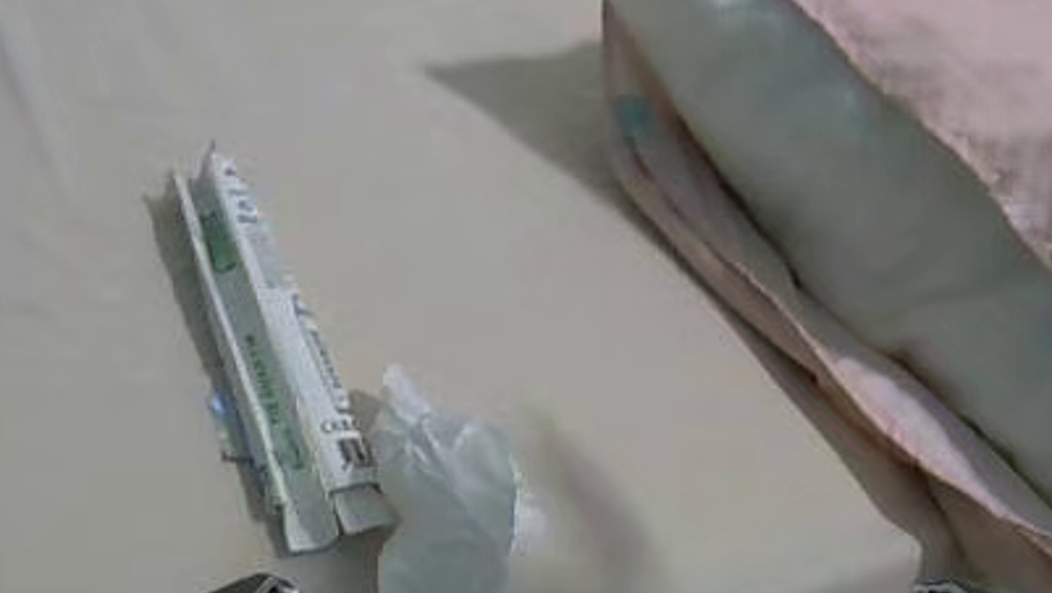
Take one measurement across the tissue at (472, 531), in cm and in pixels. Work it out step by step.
Actual size ≈ 4.0 cm
Edges: (393, 531), (519, 532)
Size in the image = √((519 − 393)² + (532 − 531)²) = 126 px
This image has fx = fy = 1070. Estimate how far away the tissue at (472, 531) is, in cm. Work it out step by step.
Distance from the camera = focal length × actual size / size in the image = 1070 × 4.0 / 126 = 34.0 cm
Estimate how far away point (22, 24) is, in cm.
40.4
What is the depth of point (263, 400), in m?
0.34
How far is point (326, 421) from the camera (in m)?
0.35
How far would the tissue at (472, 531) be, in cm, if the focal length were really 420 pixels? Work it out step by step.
Distance from the camera = focal length × actual size / size in the image = 420 × 4.0 / 126 = 13.3 cm
